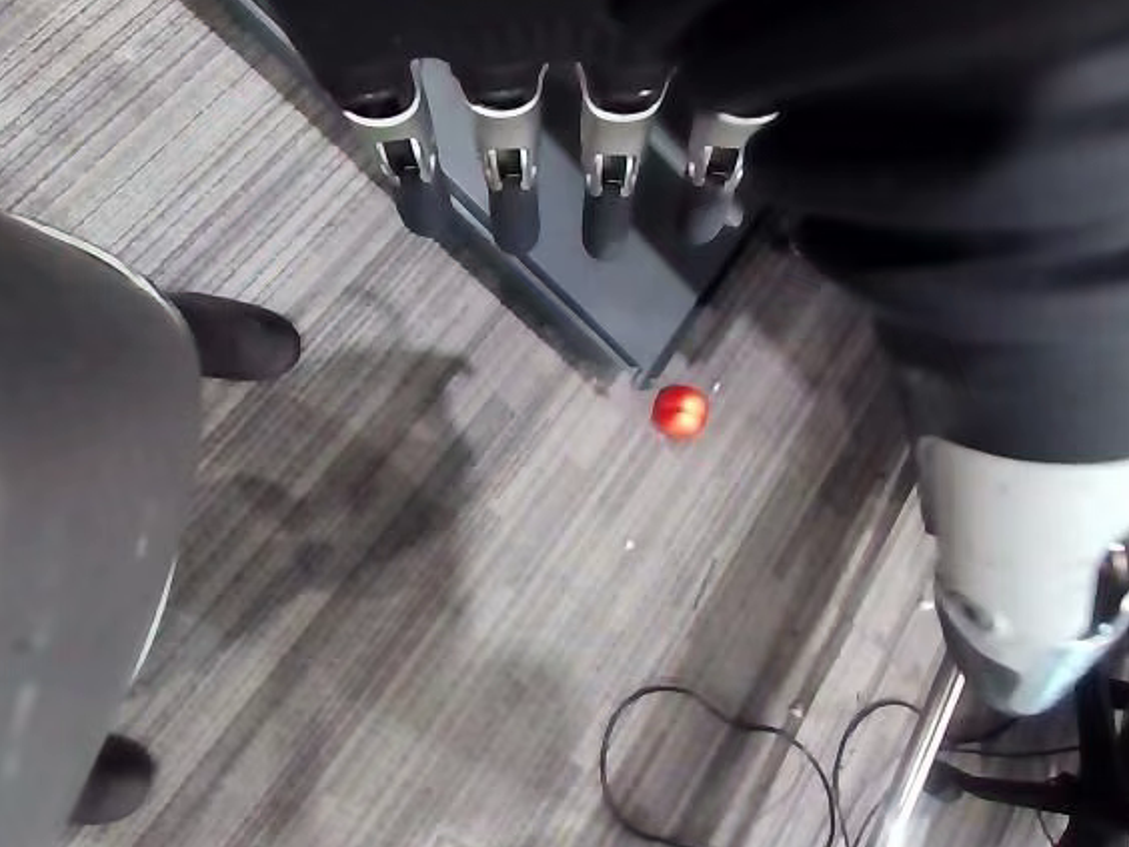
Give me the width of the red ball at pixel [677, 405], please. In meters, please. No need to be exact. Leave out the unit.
0.06

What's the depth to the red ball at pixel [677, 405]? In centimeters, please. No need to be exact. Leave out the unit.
71

